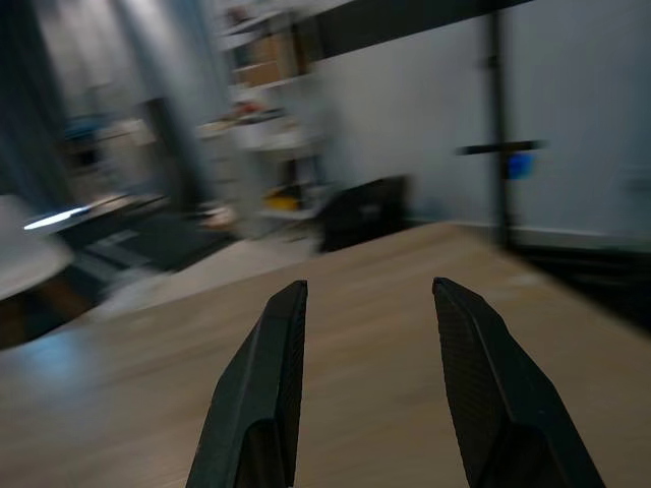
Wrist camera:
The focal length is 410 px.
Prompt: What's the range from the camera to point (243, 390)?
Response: Roughly 6.8 centimetres

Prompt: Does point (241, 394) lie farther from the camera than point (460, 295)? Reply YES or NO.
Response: NO

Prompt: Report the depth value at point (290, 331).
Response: Roughly 8.1 centimetres

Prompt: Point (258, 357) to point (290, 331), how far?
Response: Roughly 0.9 centimetres

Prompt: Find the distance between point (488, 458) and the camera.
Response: Roughly 7.1 centimetres

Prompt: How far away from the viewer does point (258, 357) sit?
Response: Roughly 7.4 centimetres

